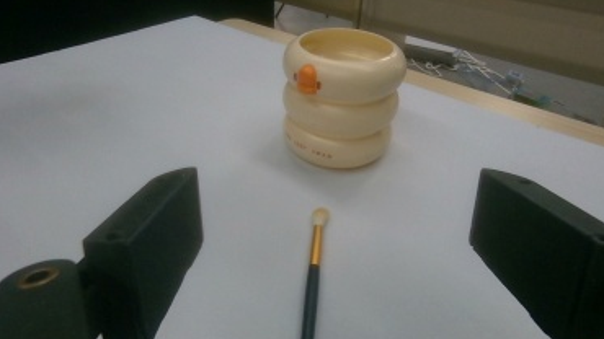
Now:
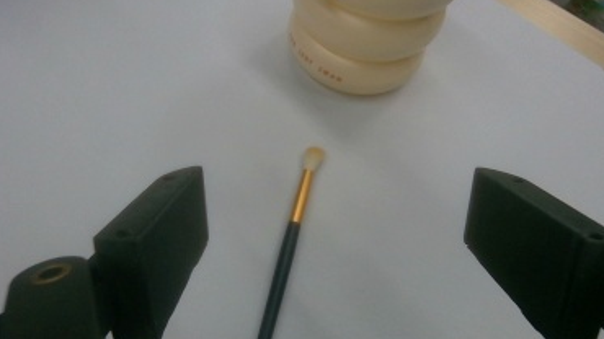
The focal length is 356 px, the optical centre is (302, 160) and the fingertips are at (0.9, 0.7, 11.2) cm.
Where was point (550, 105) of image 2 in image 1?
[509, 155]
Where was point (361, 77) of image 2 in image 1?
[347, 151]
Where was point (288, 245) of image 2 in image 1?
[312, 283]
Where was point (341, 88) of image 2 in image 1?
[333, 165]
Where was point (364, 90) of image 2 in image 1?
[352, 163]
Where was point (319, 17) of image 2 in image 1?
[306, 112]
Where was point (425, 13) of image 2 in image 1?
[382, 95]
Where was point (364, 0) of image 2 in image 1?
[337, 92]
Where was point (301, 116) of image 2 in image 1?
[303, 189]
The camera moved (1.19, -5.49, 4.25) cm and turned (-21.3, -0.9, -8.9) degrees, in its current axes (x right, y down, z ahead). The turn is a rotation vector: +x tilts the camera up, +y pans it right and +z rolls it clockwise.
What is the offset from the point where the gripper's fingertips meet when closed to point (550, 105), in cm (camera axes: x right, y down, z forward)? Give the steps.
Match in image 1: (509, 155)
Lens distortion: small
Corrected for the turn = (509, 155) rotated by (21.3, 0.9, 8.9) degrees = (538, 52)
Shift in y = 52 - 105 = -53 px
Pixels from centre = 52 - 160 = -108 px
Depth = (focal length * move down - pixels from centre * move ahead) / shift = (356 * (-5.49) - (-108) * 4.25) / (-53) = (-1954.44 - (-459)) / (-53) = -1495.44 / (-53) = 28.2 cm
Right of the camera: about 19.9 cm
Down from the camera: about -4.5 cm
Offset = (right, down, depth) - fingertips = (19.9, -4.5, 28.2) - (0.9, 0.7, 11.2) = (19.0, -5.2, 17.0) cm
Between the fingers? no
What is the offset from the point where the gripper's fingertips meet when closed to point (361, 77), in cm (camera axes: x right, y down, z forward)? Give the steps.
Match in image 1: (347, 151)
Lens distortion: small
Corrected for the turn = (347, 151) rotated by (21.3, 0.9, 8.9) degrees = (368, 20)
Shift in y = 20 - 77 = -57 px
Pixels from centre = 20 - 160 = -140 px
Depth = (focal length * move down - pixels from centre * move ahead) / shift = (356 * (-5.49) - (-140) * 4.25) / (-57) = (-1954.44 - (-595)) / (-57) = -1359.44 / (-57) = 23.8 cm
Right of the camera = (x - centre x) * depth / focal length = (361 - 302) * 23.8 / 356 = 3.9 cm
Down from the camera = (y - centre y) * depth / focal length = (77 - 160) * 23.8 / 356 = -5.5 cm
Offset = (right, down, depth) - fingertips = (3.9, -5.5, 23.8) - (0.9, 0.7, 11.2) = (3.0, -6.2, 12.6) cm
Between the fingers? no
